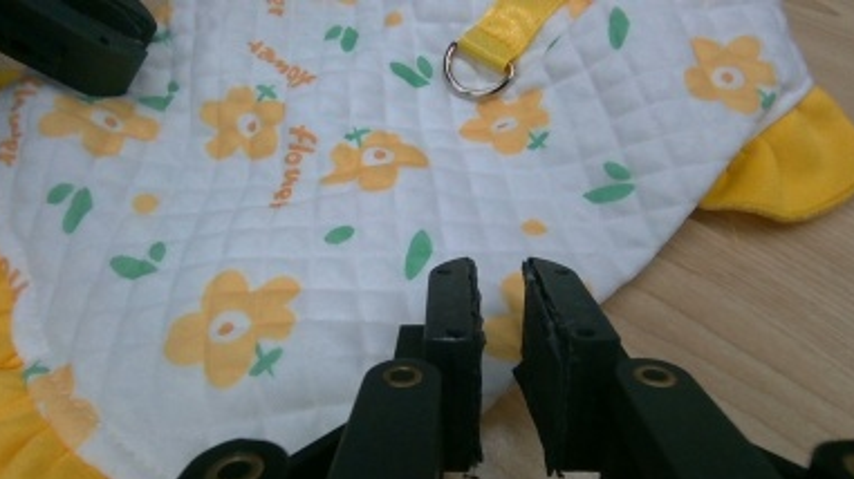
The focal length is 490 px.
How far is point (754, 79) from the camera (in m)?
0.14
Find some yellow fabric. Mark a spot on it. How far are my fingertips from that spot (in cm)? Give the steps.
Where the fingertips would meet: at (494, 296), depth ~ 11.2 cm
Yellow fabric: at (799, 171), depth ~ 14.3 cm
Ahead = object depth - fingertip depth = 14.3 - 11.2 = 3.1 cm
Right of the fingertips ~ 9.3 cm
Down from the fingertips ~ -3.5 cm
Total distance = sqrt(ahead**2 + right**2 + down**2) = sqrt(3.1**2 + 9.3**2 + (-3.5)**2) = 10.4 cm
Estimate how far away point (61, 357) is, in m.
0.11
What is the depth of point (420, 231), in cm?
12.9
